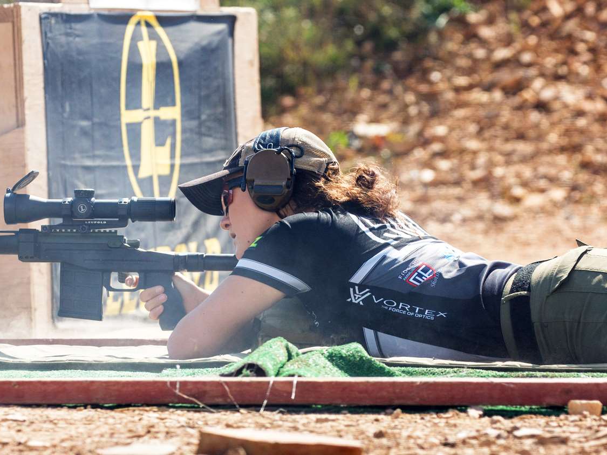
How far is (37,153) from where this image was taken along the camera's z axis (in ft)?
31.1

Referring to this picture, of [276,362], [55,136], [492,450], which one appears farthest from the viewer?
[55,136]

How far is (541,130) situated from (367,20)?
15.0 feet

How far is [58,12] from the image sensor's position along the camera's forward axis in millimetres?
9786

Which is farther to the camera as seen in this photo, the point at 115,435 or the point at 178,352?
the point at 178,352

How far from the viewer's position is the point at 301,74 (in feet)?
79.8

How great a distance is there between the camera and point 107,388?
5219 millimetres

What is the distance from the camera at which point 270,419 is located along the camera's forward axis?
4855mm

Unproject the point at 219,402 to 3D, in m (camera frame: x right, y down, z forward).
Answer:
(-0.26, 0.55, 5.12)

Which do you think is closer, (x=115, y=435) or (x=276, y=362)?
(x=115, y=435)

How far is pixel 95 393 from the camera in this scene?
524 cm

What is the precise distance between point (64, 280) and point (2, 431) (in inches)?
112

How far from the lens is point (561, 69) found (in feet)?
75.3

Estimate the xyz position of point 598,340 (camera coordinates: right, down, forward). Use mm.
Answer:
(1060, 407, 5786)

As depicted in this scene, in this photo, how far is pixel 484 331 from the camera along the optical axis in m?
5.94

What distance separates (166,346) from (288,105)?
16.3 m

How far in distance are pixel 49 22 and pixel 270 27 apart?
1478cm

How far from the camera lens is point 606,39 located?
23282 mm

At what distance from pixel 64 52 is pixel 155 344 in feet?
8.32

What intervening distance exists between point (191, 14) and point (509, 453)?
721 centimetres

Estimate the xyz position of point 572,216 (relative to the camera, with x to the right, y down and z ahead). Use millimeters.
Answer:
(3211, -132, 19229)

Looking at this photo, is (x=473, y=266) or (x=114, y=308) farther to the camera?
(x=114, y=308)

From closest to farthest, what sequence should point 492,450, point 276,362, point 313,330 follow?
point 492,450 → point 276,362 → point 313,330
